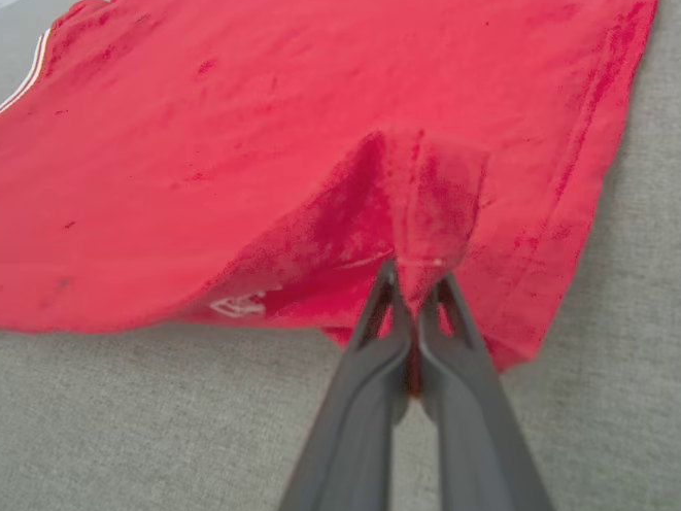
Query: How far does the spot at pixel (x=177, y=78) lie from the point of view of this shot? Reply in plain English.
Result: Roughly 32.1 cm from the viewpoint.
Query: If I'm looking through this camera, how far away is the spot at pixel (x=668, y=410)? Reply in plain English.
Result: Roughly 13.1 cm from the viewpoint.
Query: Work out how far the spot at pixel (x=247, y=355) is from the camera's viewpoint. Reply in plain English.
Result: Roughly 20.0 cm from the viewpoint.
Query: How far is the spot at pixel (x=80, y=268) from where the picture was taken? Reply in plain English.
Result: 24.8 cm, roughly.
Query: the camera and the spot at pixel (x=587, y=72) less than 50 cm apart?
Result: yes
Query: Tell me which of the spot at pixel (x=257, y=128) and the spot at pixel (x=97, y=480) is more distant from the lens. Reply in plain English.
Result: The spot at pixel (x=257, y=128) lies farther out.
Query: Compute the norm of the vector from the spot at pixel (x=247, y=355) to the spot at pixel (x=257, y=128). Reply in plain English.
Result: Close to 12.0 cm.
